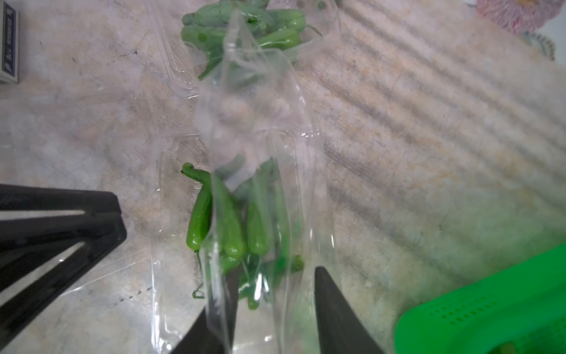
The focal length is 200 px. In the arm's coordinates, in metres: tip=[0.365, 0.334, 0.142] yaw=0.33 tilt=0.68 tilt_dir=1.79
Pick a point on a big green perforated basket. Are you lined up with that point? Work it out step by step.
Big green perforated basket: pixel (511, 307)
Where the gripper would land if lowered vertically: (266, 244)
Offset right in the picture ≈ 0.205 m
Offset up in the picture ≈ -0.041 m
Picture right, in the arm's axes = (cos(yaw), sin(yaw)) = (cos(0.33), sin(0.33)) = (0.946, 0.324)
Picture up, in the arm's axes = (-sin(yaw), cos(yaw)) = (-0.324, 0.946)
Move = offset right × picture right + offset up × picture up = 0.205 × (0.946, 0.324) + (-0.041) × (-0.324, 0.946) = (0.207, 0.028) m
Target = tip + move = (0.365, 0.334) + (0.207, 0.028) = (0.572, 0.362) m
Length of the move = √(0.207² + 0.028²) = 0.209 m
Lined up (within 0.02 m)? 0.209 ≥ 0.02, so no
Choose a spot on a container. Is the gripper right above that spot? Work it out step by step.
Container: pixel (185, 60)
Where the gripper would land if lowered vertically: (266, 244)
Offset right in the picture ≈ -0.104 m
Offset up in the picture ≈ 0.204 m
Picture right, in the arm's axes = (cos(yaw), sin(yaw)) = (cos(0.33), sin(0.33)) = (0.946, 0.324)
Picture up, in the arm's axes = (-sin(yaw), cos(yaw)) = (-0.324, 0.946)
Move = offset right × picture right + offset up × picture up = -0.104 × (0.946, 0.324) + 0.204 × (-0.324, 0.946) = (-0.164, 0.159) m
Target = tip + move = (0.365, 0.334) + (-0.164, 0.159) = (0.201, 0.493) m
Length of the move = √((-0.164)² + 0.159²) = 0.228 m
Lined up (within 0.02 m)? 0.228 ≥ 0.02, so no
